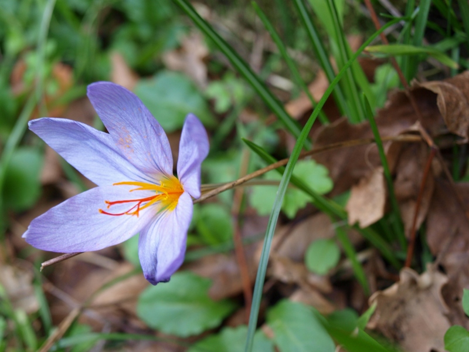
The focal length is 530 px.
- sensor-to-crocus petal at <87, 222> distance (cm): 15.8
- the brown stick at <266, 169> z-depth (cm): 15.4
- depth at the dry brown leaf at <387, 126> (cm): 19.7
- range to the point at <109, 198> (cm): 16.5
- range to the curved grass blade at <329, 207> (cm): 18.5
- the purple crocus flower at <123, 182> observed depth (cm): 16.2
- closer to camera (the point at <118, 154> vs the point at <334, 134>): point at <118, 154>
